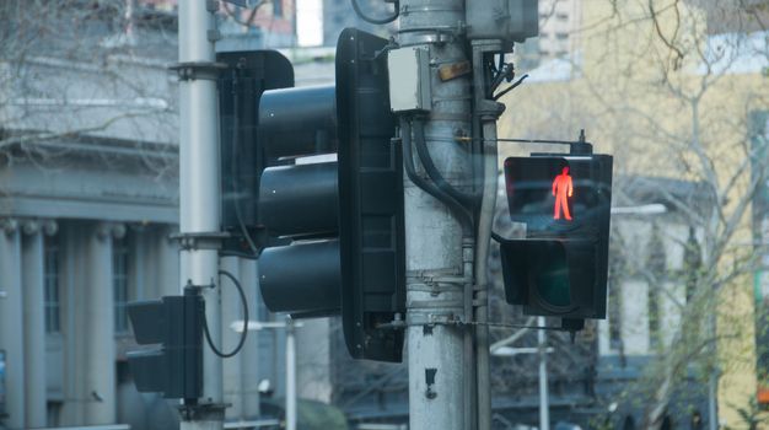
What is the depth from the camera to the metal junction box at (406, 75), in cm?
1277.3
